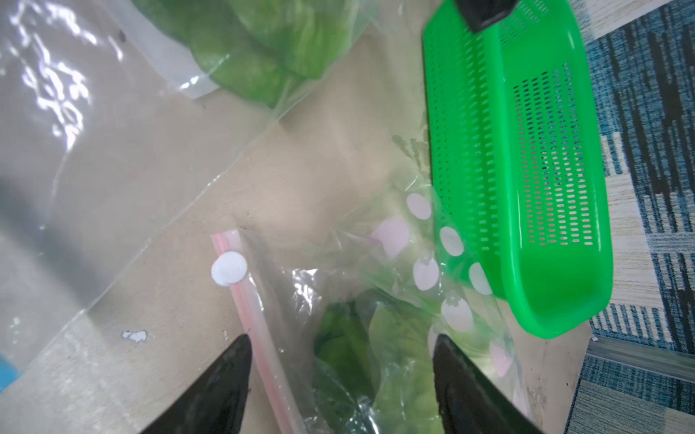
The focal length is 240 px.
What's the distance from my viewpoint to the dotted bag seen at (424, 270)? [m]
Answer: 0.188m
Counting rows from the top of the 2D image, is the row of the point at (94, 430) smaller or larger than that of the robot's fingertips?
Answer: larger
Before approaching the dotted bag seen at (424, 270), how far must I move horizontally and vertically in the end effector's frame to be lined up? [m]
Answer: right: 0.061m; down: 0.031m
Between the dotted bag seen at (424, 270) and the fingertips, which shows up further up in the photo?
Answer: the dotted bag seen at (424, 270)
